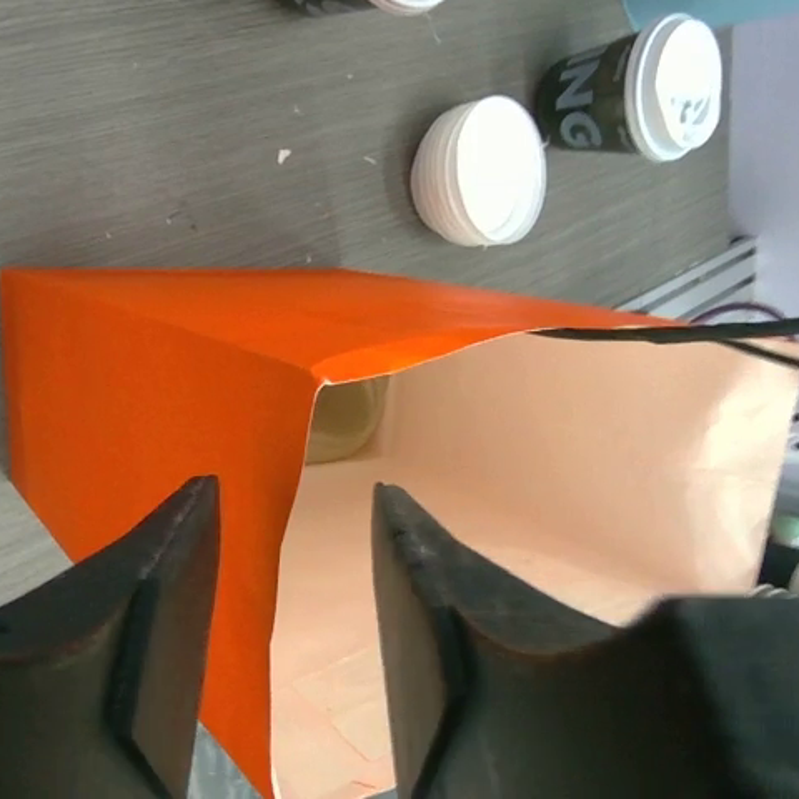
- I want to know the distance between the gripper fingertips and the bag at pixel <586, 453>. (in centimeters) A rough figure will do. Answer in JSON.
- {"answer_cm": 21}
